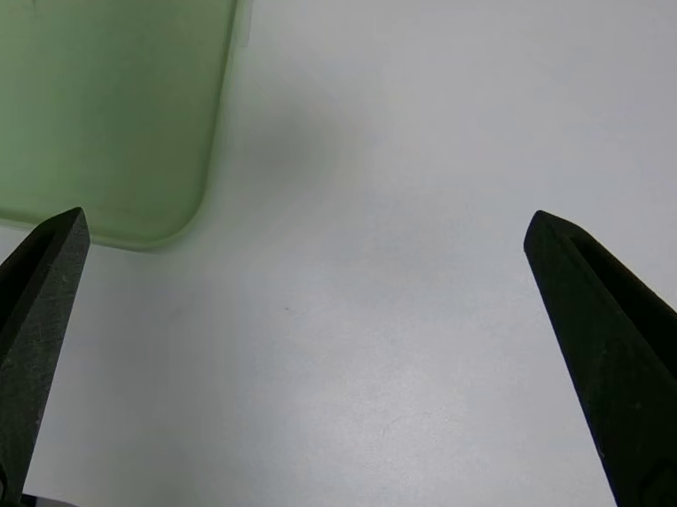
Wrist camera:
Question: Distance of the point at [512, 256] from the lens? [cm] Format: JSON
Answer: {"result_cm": 31}

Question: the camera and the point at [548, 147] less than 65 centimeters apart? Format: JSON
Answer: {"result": true}

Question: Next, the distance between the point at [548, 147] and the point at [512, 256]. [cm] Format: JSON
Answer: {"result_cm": 6}

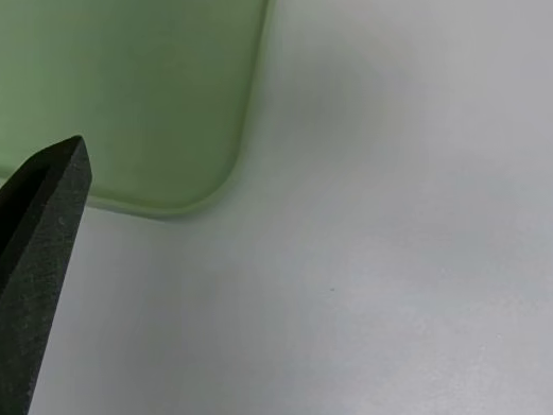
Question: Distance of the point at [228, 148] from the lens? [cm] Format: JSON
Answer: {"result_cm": 31}

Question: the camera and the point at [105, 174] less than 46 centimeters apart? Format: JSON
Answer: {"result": true}

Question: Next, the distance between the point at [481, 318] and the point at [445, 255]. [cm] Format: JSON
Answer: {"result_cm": 3}

